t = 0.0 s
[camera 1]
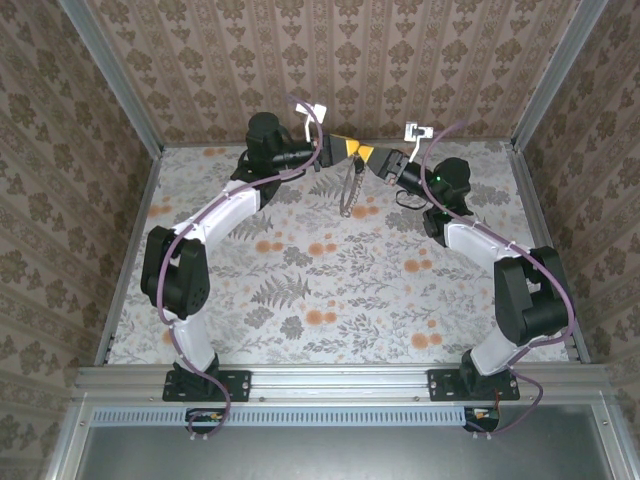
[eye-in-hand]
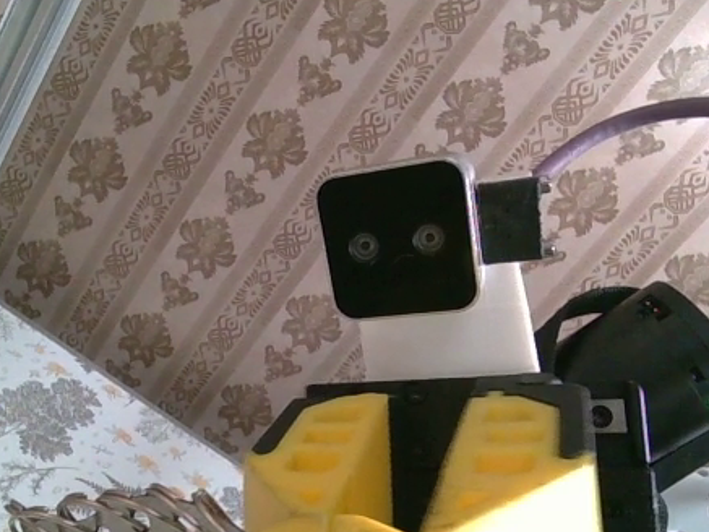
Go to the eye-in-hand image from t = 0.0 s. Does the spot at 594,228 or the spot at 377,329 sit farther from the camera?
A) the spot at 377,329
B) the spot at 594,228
B
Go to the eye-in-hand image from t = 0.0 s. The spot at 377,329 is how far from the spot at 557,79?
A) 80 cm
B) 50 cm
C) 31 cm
B
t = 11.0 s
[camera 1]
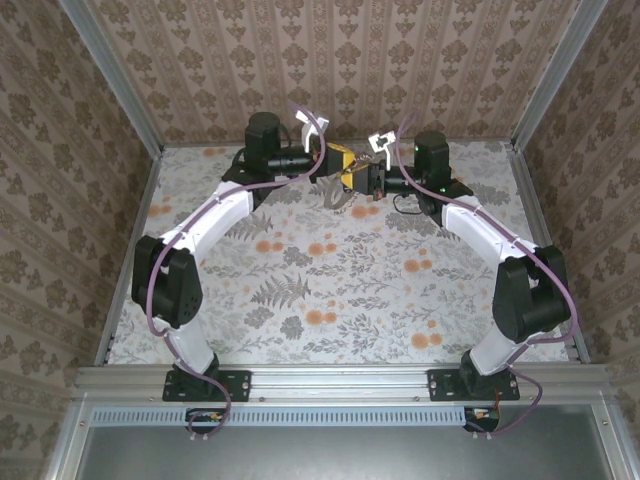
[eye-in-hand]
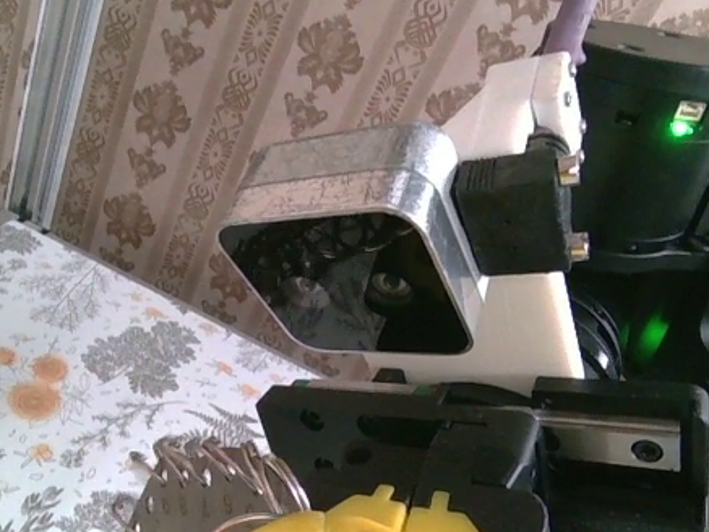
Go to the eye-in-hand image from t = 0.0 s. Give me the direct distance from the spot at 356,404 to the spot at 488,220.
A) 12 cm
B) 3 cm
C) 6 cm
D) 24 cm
C
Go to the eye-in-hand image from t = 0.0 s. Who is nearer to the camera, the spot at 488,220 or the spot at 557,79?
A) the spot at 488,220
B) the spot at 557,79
A
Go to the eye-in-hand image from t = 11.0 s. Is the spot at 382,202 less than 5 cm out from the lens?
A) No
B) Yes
A
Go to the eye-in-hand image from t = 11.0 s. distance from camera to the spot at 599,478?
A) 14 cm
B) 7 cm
A
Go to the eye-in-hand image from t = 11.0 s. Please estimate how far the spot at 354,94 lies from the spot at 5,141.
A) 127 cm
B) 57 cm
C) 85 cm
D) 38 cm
D
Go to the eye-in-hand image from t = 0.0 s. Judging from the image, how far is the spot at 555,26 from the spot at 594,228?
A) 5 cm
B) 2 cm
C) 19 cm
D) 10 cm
C
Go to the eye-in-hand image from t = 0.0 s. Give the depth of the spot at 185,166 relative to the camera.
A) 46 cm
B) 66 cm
B
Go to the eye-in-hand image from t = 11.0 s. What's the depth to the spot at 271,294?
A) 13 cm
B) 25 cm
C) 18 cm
A
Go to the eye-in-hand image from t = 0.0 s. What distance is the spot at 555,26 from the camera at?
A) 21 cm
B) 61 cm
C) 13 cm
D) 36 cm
B
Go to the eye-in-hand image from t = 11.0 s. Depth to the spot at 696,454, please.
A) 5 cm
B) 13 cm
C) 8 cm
B
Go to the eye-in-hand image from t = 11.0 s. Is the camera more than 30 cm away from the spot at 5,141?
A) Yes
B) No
A
